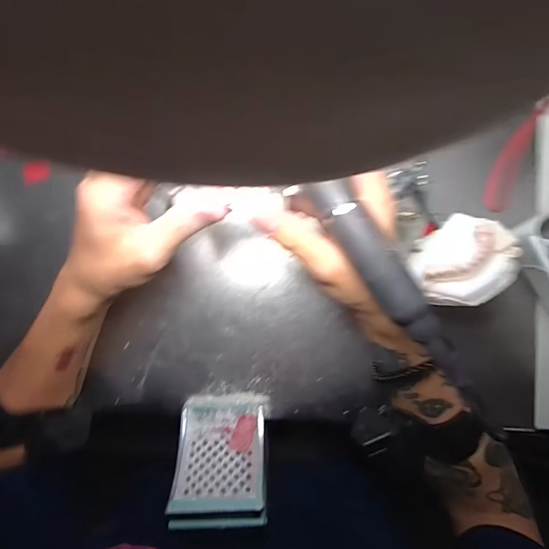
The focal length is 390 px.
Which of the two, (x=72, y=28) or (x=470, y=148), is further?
(x=72, y=28)

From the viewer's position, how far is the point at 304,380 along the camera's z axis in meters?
0.366

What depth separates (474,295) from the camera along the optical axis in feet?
0.959

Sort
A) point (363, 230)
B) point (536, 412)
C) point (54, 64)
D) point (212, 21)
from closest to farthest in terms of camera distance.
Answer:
point (363, 230) < point (536, 412) < point (54, 64) < point (212, 21)

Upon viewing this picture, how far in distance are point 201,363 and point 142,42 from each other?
18.36 inches

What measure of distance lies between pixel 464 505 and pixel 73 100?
0.611 m

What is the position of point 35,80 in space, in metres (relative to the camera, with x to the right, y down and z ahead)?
(-0.275, -0.223, 0.454)

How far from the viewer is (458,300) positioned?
0.972 feet

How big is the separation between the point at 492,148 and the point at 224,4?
0.461 meters

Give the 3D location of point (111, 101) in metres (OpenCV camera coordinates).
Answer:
(-0.228, -0.242, 0.551)

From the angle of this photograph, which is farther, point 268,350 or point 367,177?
point 268,350

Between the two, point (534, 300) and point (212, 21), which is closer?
point (534, 300)

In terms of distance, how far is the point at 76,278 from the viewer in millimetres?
255

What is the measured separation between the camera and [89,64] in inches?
20.09

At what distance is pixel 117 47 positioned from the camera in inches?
20.99

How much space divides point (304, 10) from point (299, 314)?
1.737 ft

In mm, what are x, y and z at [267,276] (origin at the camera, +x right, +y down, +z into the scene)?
(-7, 1, 369)

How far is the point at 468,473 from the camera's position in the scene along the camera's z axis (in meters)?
0.307

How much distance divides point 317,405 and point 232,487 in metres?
0.103

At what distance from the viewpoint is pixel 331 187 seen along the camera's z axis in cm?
23.1

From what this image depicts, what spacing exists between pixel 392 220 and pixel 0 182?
39.7cm

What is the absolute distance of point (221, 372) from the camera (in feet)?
1.219

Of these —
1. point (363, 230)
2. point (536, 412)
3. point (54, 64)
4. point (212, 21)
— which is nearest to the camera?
point (363, 230)
